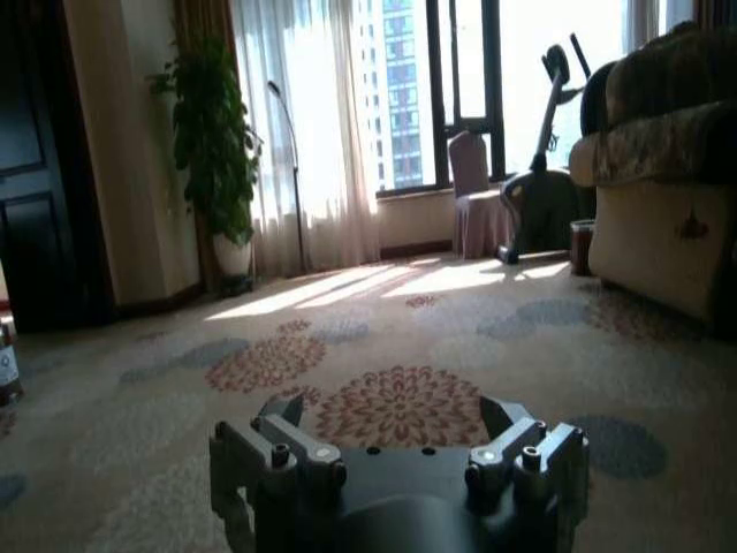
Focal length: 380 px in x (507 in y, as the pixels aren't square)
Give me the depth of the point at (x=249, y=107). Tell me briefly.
The point at (x=249, y=107) is at a depth of 379.0 cm.
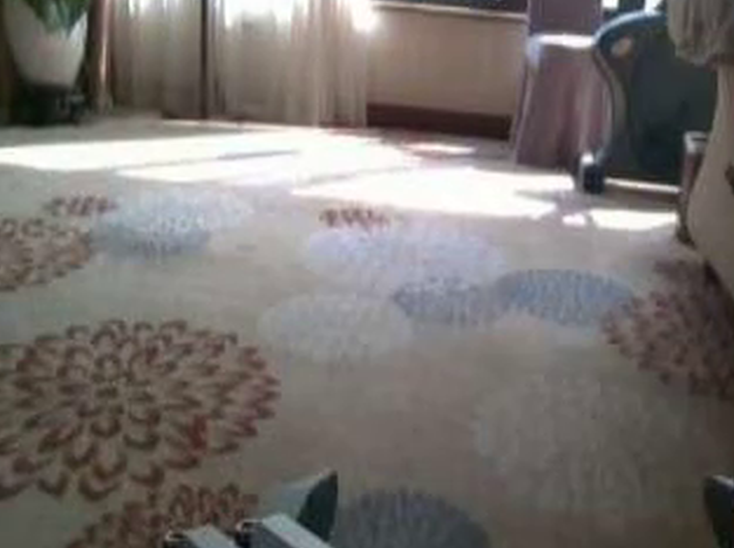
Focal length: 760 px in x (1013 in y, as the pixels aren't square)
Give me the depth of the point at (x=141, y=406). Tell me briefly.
The point at (x=141, y=406) is at a depth of 134.4 cm.
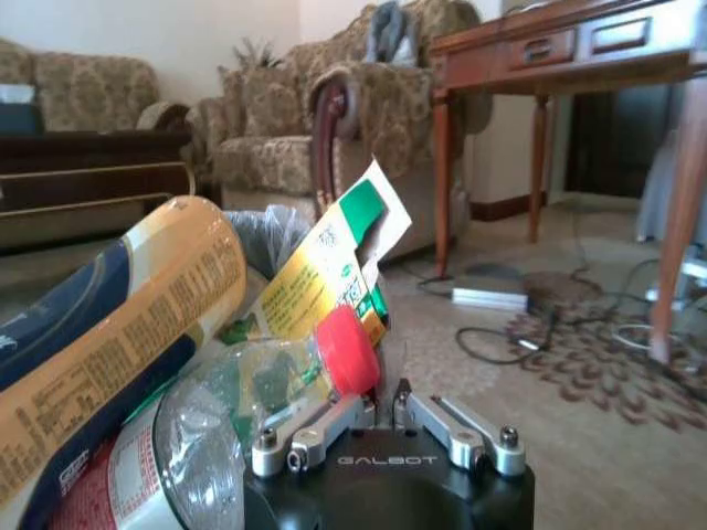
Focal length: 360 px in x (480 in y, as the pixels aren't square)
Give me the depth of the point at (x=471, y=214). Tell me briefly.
The point at (x=471, y=214) is at a depth of 247.5 cm.
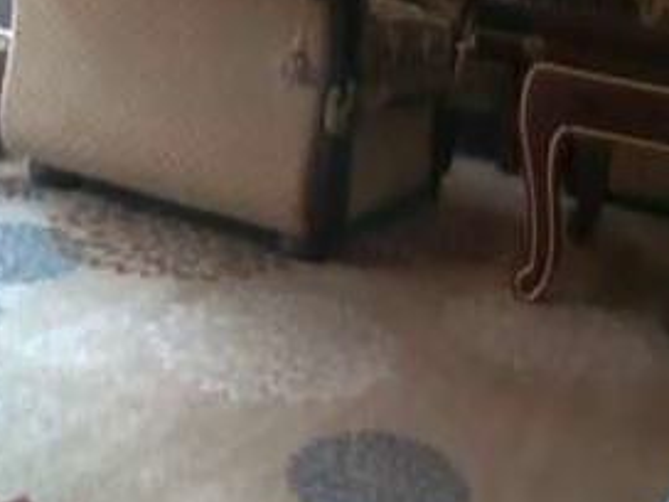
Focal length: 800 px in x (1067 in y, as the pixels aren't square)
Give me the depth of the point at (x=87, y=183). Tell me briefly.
The point at (x=87, y=183) is at a depth of 224.7 cm.
